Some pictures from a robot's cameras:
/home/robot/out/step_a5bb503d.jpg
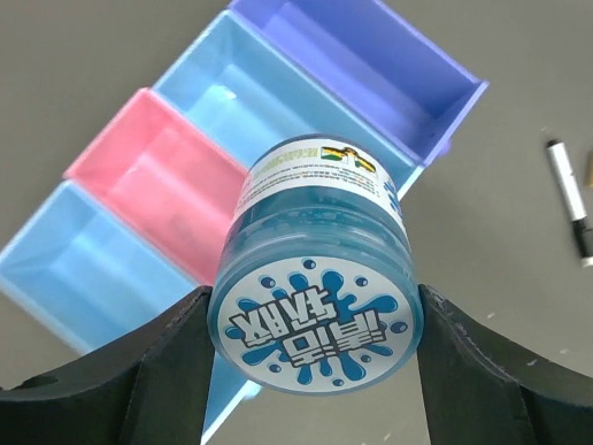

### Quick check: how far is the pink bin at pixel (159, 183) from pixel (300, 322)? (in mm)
256 millimetres

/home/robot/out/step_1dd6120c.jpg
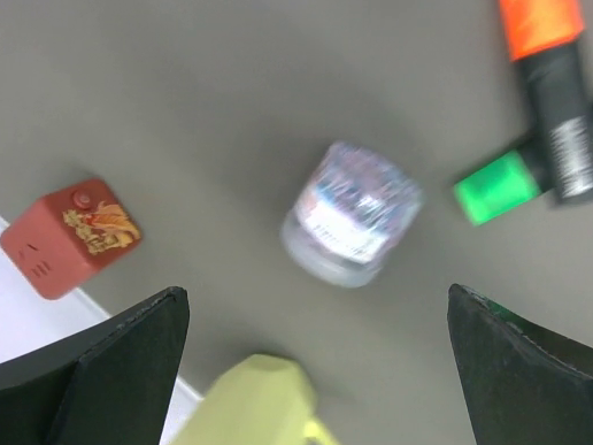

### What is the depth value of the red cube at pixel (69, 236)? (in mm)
281 millimetres

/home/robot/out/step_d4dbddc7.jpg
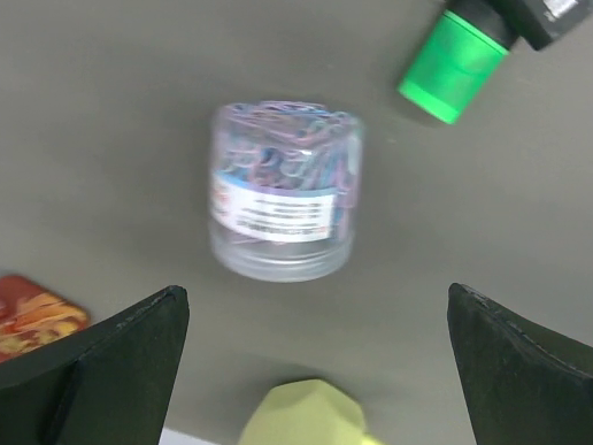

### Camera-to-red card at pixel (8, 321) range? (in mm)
241 millimetres

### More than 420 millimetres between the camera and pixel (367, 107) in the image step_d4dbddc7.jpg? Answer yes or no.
No

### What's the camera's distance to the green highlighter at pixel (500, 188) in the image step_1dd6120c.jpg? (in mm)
226 millimetres

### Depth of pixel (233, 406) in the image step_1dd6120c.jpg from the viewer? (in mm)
274 millimetres

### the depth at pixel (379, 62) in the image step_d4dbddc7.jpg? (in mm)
181 millimetres

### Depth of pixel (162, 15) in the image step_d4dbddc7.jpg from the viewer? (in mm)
187 millimetres

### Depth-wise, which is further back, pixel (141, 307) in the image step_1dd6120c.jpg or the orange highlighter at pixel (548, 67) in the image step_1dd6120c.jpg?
The orange highlighter at pixel (548, 67) in the image step_1dd6120c.jpg

